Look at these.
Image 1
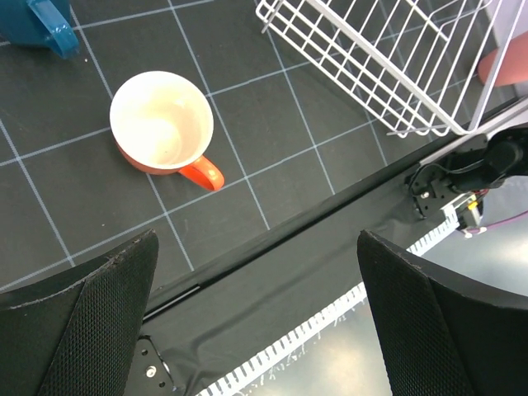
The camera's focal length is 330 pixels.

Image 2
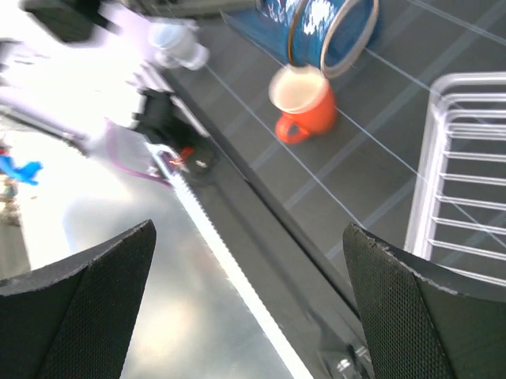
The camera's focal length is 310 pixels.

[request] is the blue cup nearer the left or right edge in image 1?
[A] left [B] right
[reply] A
